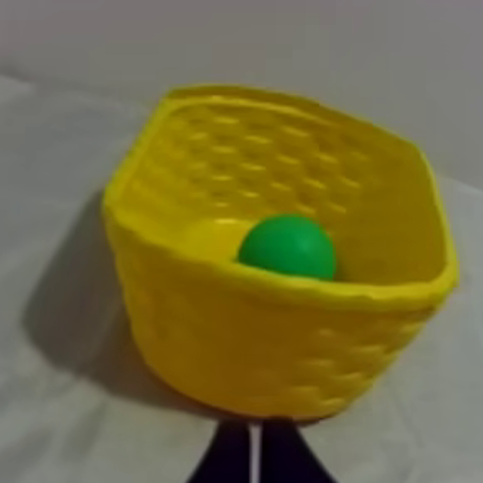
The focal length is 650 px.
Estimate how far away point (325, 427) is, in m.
0.382
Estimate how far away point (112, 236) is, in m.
0.326
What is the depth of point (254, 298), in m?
0.294
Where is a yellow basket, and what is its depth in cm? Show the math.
Location: (271, 345)
Edge pixels: (108, 191), (426, 319)
Size in the image = sqrt((426 - 108)**2 + (319 - 191)**2) = 343 px
Physical size ~ 17.8 cm
Distance = focal length * physical size / size in the image = 650 * 17.8 / 343 = 33.7 cm
